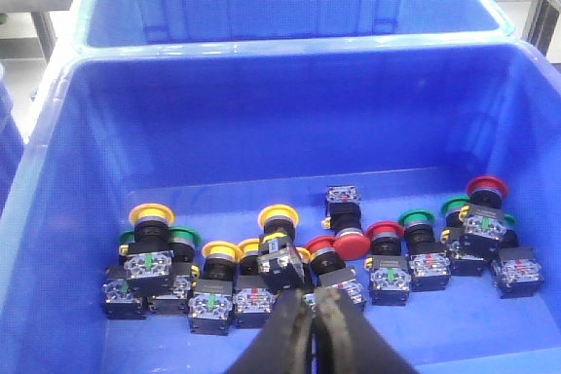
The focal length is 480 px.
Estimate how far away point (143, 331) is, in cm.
41.5
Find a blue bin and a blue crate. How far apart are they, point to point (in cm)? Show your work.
Blue bin: pixel (217, 136), depth ≈ 48.6 cm
Blue crate: pixel (120, 23), depth ≈ 57.3 cm
Difference in the image plane ≈ 19.8 cm
Depth difference = 57.3 − 48.6 = 8.7 cm
Straight-line distance = √(difference in the image plane² + depth difference²) = √(19.8² + 8.7²) = 21.6 cm
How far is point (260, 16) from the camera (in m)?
0.726
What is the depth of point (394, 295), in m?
0.433
